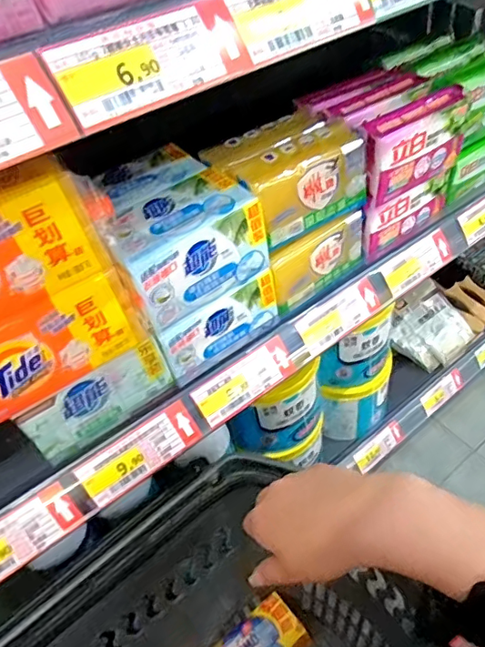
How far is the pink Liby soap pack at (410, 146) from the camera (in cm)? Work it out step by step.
Opposite edges: (461, 87), (371, 205)
Physical size ≈ 13.3 cm
Apparent size = sqrt((461 - 371)^2 + (205 - 87)^2) = 148 px
Focal length ≈ 520 px
Distance = focal length * physical size / apparent size = 520 * 13.3 / 148 = 46.7 cm
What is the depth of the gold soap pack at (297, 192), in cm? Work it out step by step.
Opposite edges: (254, 194), (364, 139)
Physical size ≈ 10.1 cm
Apparent size = sqrt((364 - 254)^2 + (194 - 139)^2) = 123 px
Distance = focal length * physical size / apparent size = 520 * 10.1 / 123 = 42.7 cm
